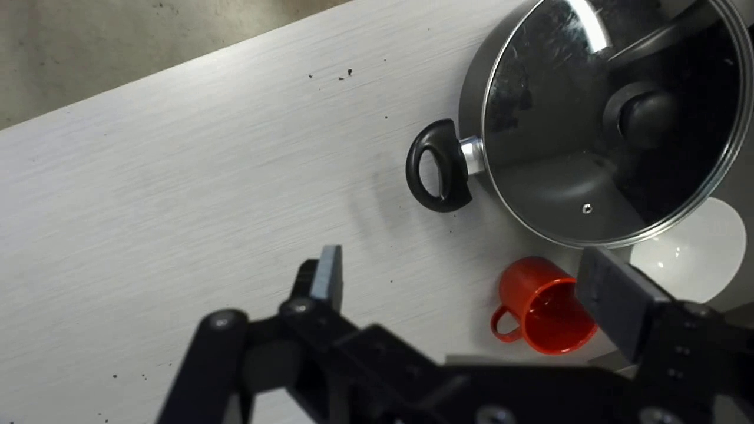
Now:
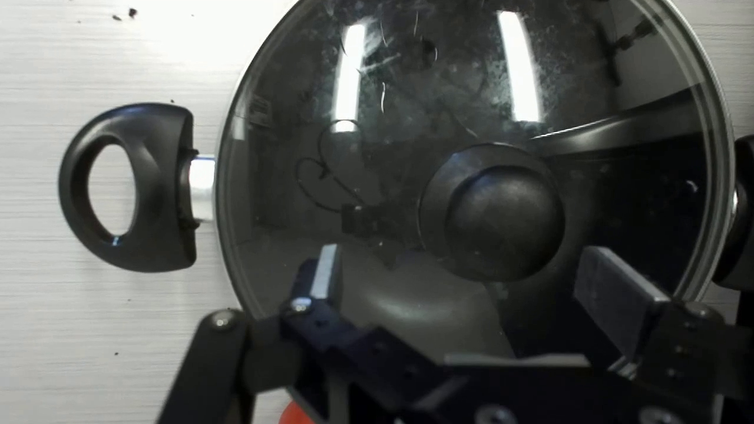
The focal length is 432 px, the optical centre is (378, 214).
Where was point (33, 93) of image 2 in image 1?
[302, 141]
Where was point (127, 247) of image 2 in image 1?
[445, 200]
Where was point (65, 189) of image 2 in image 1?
[412, 180]
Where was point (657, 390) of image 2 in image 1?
on the gripper
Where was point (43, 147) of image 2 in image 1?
[316, 172]
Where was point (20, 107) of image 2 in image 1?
[297, 152]
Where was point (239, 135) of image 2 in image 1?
[491, 123]
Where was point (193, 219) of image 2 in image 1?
[466, 176]
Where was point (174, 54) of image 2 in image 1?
[379, 87]
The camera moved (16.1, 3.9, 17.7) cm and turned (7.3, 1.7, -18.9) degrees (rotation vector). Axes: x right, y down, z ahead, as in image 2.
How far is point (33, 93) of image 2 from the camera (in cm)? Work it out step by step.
Match in image 1: (302, 141)
Lens distortion: small
With the camera's turn undone = (302, 141) rotated by (-7.3, -1.7, 18.9) degrees = (309, 173)
Shift in x = 309 − 33 = 276 px
Pixels from centre = 309 − 378 = -69 px
Depth = (focal length × move right − pixels from centre × move ahead) / shift = (432 × 16.1 − (-69) × 17.7) / 276 = (6955.2 − (-1221.3)) / 276 = 8176.5 / 276 = 29.6 cm
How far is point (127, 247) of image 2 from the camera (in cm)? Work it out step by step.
Match in image 1: (445, 200)
Lens distortion: small
With the camera's turn undone = (445, 200) rotated by (-7.3, -1.7, 18.9) degrees = (424, 275)
Shift in x = 424 − 127 = 297 px
Pixels from centre = 424 − 378 = 46 px
Depth = (focal length × move right − pixels from centre × move ahead) / shift = (432 × 16.1 − 46 × 17.7) / 297 = (6955.2 − 814.2) / 297 = 6141 / 297 = 20.7 cm
